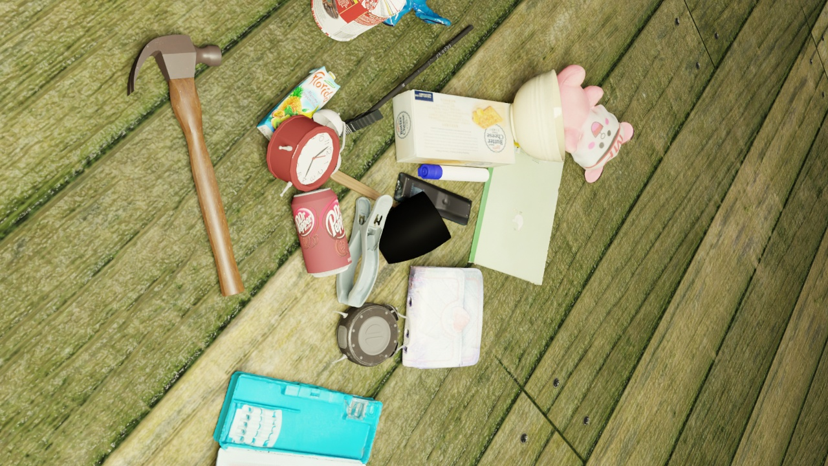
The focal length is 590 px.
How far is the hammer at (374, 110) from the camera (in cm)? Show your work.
Edge pixels: (347, 127), (473, 28)
Real size across the view ≈ 24.6 cm
Apparent size = √((473 - 347)² + (127 - 28)²) = 160 px
Distance from the camera = focal length · real size / apparent size = 590 · 24.6 / 160 = 90.7 cm
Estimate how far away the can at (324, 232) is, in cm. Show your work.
Edge pixels: (311, 191), (331, 275)
Real size across the view ≈ 11.8 cm
Apparent size = √((331 - 311)² + (275 - 191)²) = 86 px
Distance from the camera = focal length · real size / apparent size = 590 · 11.8 / 86 = 81.0 cm
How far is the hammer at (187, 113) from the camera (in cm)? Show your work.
Edge pixels: (200, 47), (223, 296)
Real size across the view ≈ 31.0 cm
Apparent size = √((223 - 200)² + (296 - 47)²) = 250 px
Distance from the camera = focal length · real size / apparent size = 590 · 31.0 / 250 = 73.2 cm
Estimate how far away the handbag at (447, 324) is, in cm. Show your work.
Edge pixels: (442, 267), (442, 368)
Real size across the view ≈ 15.9 cm
Apparent size = 368 - 267 = 101 px
Distance from the camera = focal length · real size / apparent size = 590 · 15.9 / 101 = 92.9 cm
